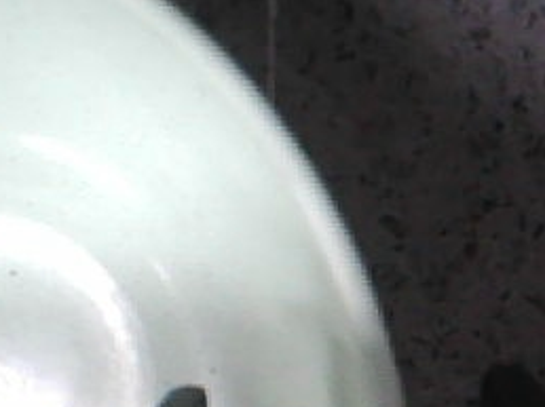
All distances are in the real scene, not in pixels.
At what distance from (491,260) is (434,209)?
0.011 m

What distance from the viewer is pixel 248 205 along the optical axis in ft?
0.392

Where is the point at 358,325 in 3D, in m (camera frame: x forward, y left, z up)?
(0.101, -0.008, -0.012)

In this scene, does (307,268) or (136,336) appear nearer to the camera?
(307,268)

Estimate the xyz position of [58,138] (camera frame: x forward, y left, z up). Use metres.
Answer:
(0.145, 0.029, 0.009)

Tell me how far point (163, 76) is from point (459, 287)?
0.065 metres

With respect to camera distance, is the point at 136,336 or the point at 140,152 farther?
the point at 136,336

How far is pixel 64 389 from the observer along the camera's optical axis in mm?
161

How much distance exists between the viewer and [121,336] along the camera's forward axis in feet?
0.522

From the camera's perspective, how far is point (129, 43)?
111 millimetres

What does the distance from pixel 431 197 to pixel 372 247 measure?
0.039ft

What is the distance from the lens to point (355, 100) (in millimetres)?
157

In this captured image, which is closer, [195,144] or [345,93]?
[195,144]

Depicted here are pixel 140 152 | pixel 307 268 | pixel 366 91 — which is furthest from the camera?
pixel 366 91

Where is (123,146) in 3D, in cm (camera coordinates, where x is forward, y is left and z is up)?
(13.8, 2.0, 0.8)

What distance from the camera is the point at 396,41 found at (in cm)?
15.6

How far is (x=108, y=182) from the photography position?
146 mm

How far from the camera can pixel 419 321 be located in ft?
0.517

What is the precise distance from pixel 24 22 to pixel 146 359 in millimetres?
57

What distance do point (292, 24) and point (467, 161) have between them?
34 millimetres

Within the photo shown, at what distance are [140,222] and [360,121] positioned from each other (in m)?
0.037

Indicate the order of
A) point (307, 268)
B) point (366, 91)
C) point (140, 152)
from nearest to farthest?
1. point (307, 268)
2. point (140, 152)
3. point (366, 91)

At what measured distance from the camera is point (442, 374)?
15.7 centimetres
